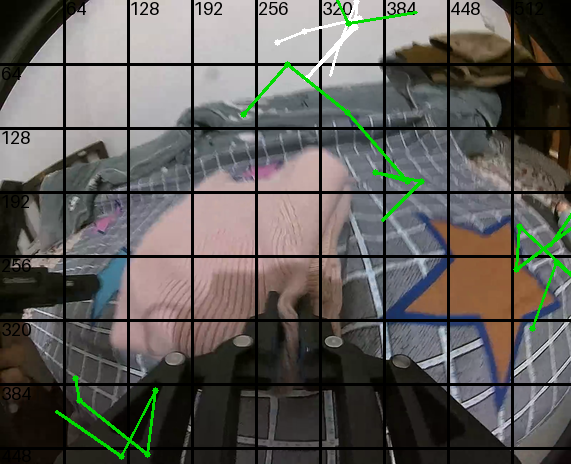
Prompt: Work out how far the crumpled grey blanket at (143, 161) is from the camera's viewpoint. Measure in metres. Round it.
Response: 0.54

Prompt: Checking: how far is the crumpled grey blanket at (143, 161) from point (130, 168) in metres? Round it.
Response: 0.06

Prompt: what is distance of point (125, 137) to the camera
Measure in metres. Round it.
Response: 0.87

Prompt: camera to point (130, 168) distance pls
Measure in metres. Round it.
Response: 0.54

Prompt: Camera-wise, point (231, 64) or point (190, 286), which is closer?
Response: point (190, 286)

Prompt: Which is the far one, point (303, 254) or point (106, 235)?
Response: point (106, 235)

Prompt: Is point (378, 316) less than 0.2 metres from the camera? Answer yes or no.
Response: yes

